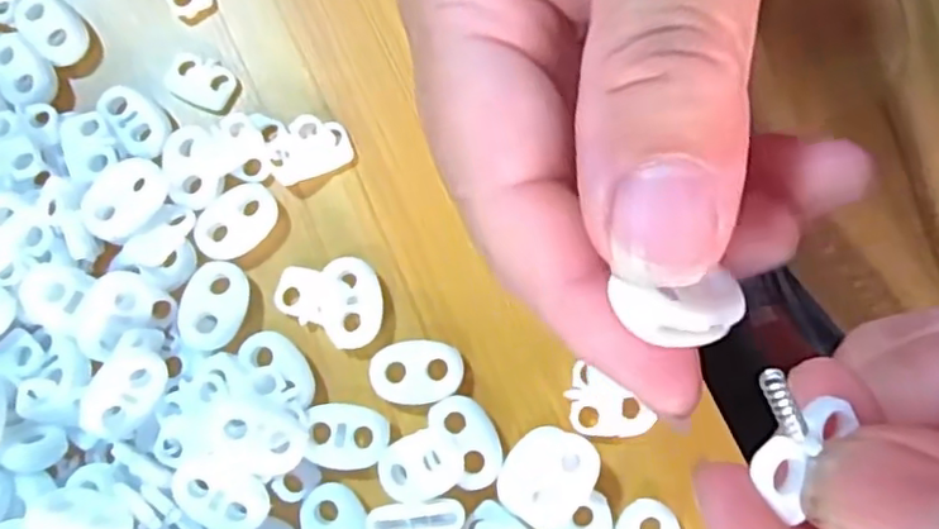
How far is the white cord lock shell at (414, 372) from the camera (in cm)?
18.6
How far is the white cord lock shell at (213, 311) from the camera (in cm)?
18.7
